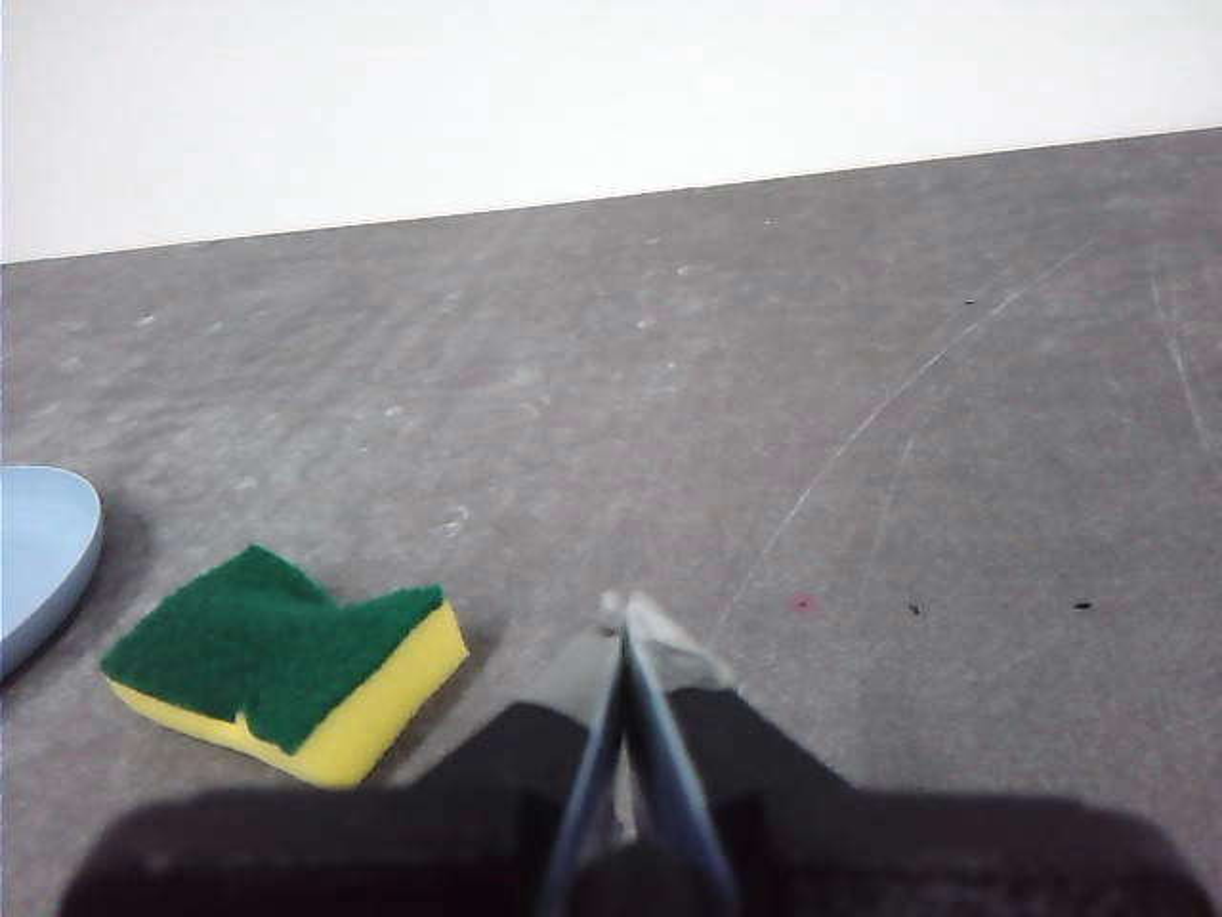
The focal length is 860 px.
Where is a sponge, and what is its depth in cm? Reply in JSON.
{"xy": [252, 663], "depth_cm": 27.8}
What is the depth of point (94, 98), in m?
0.795
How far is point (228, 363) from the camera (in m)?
0.585
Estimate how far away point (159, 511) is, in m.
0.435
